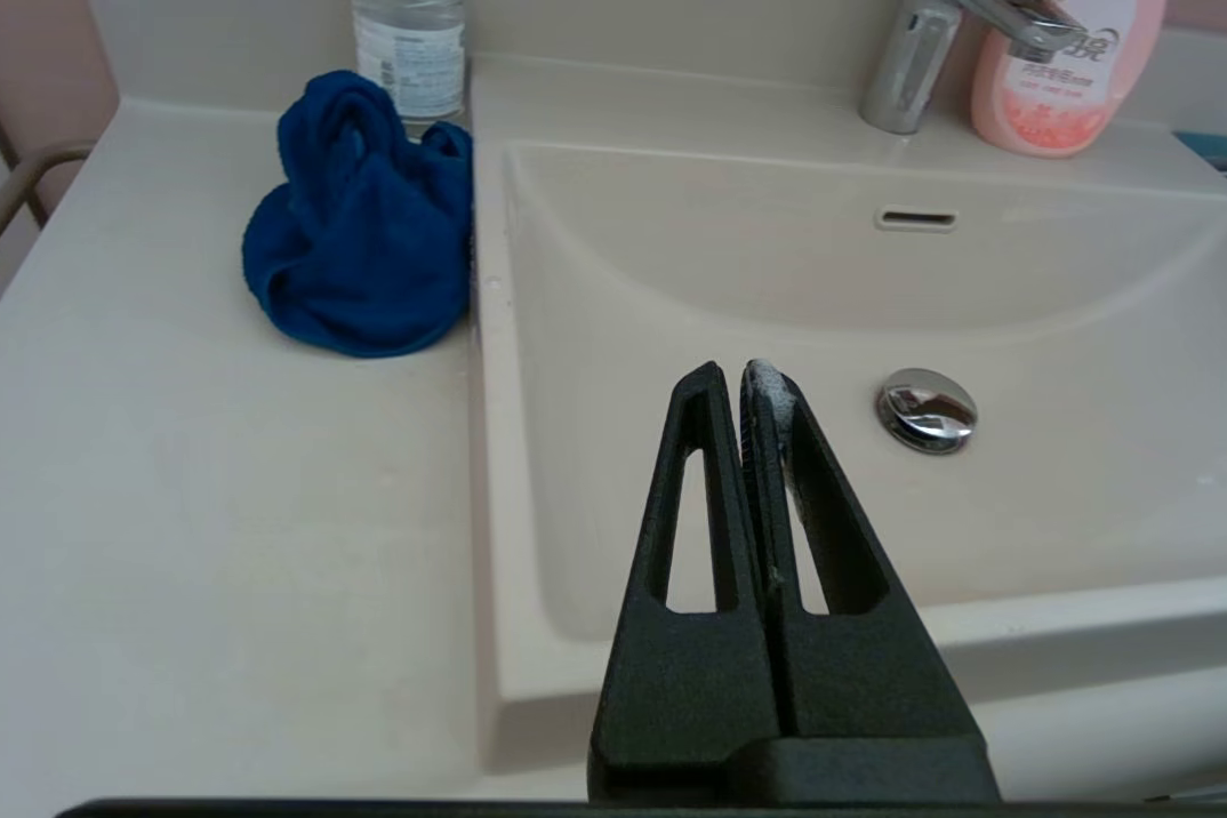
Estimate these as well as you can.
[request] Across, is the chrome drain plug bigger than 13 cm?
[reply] nope
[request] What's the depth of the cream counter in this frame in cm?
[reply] 31.3 cm
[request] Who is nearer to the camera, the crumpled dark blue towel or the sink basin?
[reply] the crumpled dark blue towel
